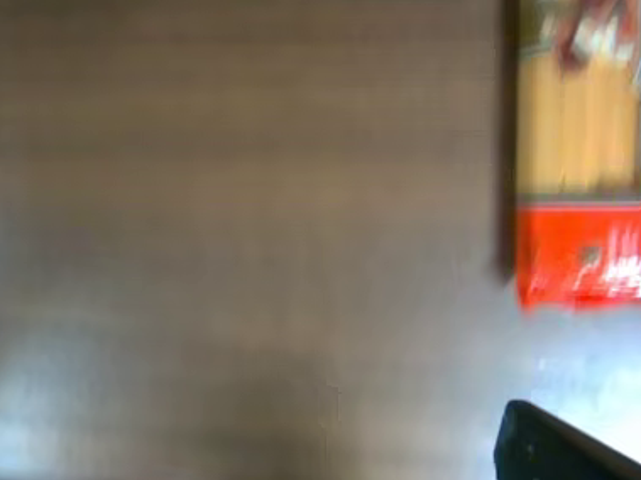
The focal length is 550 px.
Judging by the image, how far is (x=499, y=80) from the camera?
1.069ft

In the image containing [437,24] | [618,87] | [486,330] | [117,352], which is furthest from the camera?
[117,352]

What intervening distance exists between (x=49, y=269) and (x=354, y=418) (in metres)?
0.233

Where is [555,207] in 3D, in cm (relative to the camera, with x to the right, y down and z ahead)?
(11.8, -1.7, 30.4)

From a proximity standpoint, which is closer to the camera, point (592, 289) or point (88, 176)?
point (592, 289)

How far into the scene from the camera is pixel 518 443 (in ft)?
0.315

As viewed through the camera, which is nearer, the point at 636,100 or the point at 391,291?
the point at 636,100

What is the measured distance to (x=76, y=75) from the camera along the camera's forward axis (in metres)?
0.345

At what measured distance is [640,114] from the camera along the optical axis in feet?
0.963

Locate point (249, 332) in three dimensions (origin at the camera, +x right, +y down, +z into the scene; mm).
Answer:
(-48, 61, 363)

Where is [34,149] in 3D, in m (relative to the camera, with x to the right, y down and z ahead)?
(-0.199, -0.063, 0.356)

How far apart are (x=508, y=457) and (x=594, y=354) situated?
278mm

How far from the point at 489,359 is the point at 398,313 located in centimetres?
5.9

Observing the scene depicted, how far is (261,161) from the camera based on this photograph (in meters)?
0.344

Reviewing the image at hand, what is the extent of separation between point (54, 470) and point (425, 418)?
276 millimetres

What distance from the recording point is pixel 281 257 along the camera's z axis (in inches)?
13.90

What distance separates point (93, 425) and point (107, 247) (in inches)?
5.31

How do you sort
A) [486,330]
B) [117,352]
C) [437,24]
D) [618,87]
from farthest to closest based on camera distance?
[117,352], [486,330], [437,24], [618,87]

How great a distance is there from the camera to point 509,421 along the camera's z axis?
9.9 centimetres

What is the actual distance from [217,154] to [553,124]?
0.189 metres

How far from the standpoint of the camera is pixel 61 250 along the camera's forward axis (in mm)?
366

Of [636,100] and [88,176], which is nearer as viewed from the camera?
[636,100]

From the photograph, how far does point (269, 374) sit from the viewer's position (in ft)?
1.202
